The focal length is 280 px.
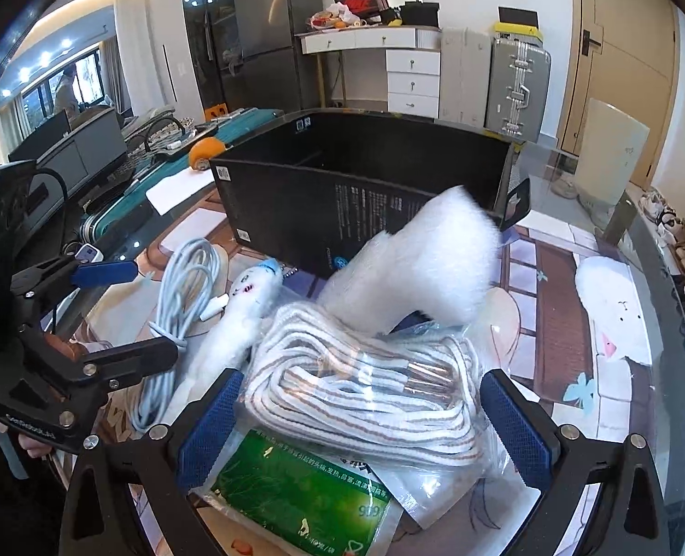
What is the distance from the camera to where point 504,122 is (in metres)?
1.301

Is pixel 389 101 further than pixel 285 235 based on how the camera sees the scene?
Yes

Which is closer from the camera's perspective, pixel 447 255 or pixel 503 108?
pixel 447 255

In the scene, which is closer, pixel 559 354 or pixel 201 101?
pixel 559 354

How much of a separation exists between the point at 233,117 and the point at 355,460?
81.3cm

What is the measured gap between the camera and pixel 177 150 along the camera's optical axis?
479 mm

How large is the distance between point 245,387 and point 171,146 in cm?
60.0

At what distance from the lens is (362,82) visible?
6.416 feet

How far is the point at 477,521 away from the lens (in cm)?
7.6

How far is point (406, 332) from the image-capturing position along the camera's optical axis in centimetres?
11.8

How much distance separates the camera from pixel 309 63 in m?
1.701

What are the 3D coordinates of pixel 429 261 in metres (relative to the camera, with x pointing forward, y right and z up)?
(0.079, 0.025, 0.005)

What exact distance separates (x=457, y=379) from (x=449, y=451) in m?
0.029

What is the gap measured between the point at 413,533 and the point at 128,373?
142mm

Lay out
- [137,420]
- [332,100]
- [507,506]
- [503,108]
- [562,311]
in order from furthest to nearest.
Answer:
[332,100] → [503,108] → [562,311] → [137,420] → [507,506]

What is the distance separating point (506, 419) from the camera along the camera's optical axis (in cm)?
7.4

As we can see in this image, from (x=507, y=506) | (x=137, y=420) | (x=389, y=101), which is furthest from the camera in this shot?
(x=389, y=101)

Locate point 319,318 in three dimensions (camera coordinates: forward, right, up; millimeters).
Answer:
(118, -10, -17)

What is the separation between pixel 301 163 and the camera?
0.786 feet

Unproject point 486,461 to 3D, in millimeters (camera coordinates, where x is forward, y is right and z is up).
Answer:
(83, 55, -72)

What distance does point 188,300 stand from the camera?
0.529 feet

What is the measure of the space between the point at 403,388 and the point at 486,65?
5.939 feet

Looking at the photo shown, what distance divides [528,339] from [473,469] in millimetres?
87
